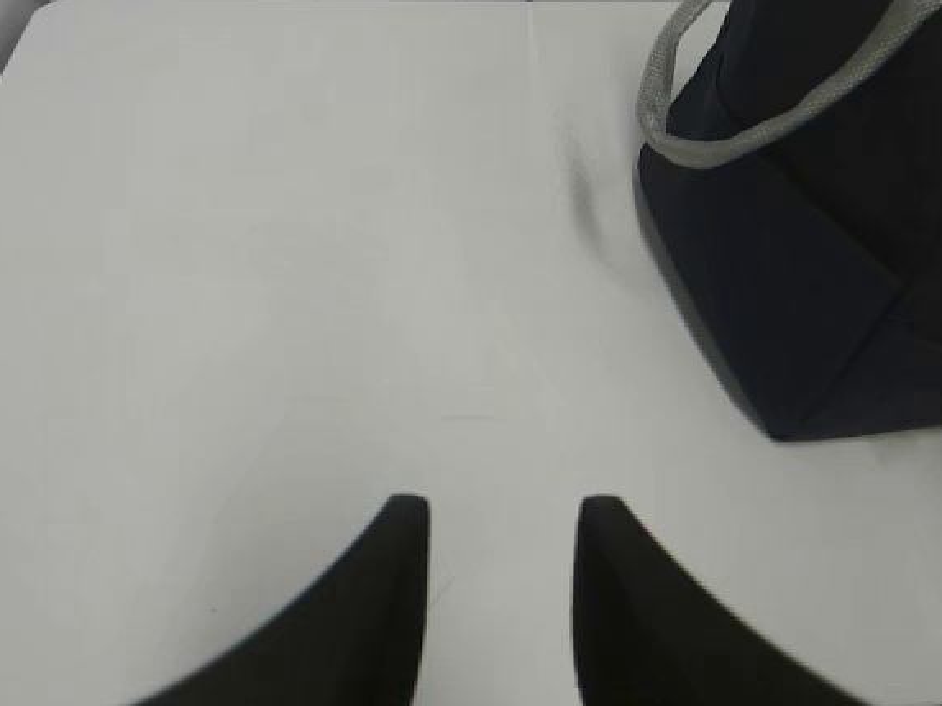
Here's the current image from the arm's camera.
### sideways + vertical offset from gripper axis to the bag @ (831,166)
Right: 14.3 cm and up: 3.0 cm.

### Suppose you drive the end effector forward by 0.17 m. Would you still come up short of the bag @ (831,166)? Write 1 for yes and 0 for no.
1

